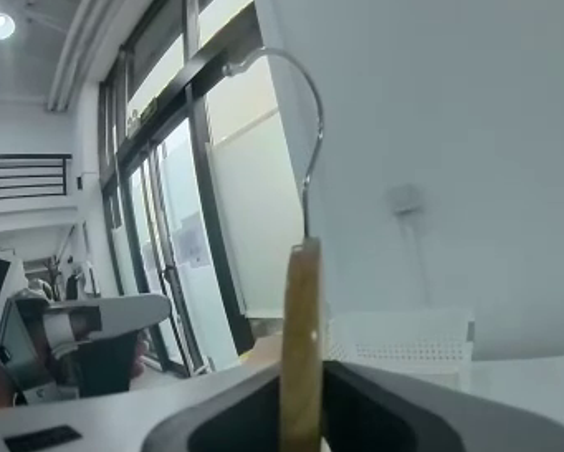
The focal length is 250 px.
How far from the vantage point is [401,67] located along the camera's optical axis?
0.684 metres

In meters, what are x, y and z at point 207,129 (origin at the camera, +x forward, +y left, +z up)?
(1.875, 0.588, 0.745)

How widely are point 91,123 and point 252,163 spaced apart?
371.1cm

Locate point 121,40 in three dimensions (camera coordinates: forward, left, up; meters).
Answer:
(3.007, 2.476, 2.772)

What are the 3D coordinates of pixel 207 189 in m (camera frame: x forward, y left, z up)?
(1.817, 0.549, 0.268)

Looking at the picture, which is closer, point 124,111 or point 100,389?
point 100,389

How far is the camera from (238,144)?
5.454 feet

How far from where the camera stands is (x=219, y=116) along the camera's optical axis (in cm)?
181.1

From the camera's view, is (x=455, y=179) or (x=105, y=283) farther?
(x=105, y=283)

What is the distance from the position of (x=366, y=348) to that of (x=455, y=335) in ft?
0.809

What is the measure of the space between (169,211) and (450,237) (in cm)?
223.7

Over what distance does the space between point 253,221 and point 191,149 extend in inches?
34.43

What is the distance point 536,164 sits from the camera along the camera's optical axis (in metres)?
0.470

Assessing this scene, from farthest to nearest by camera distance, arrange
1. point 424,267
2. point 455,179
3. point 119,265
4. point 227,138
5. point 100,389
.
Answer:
point 119,265, point 227,138, point 424,267, point 455,179, point 100,389

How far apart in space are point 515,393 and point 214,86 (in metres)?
2.358

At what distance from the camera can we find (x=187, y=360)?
225.6 cm

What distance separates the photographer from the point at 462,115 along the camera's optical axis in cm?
58.8

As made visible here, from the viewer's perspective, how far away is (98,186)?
11.280 feet

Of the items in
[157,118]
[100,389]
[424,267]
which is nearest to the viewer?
[100,389]

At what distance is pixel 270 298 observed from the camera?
63.10 inches

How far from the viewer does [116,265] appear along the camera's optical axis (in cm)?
337.4

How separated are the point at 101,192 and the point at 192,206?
2.528 metres

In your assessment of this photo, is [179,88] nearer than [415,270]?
No
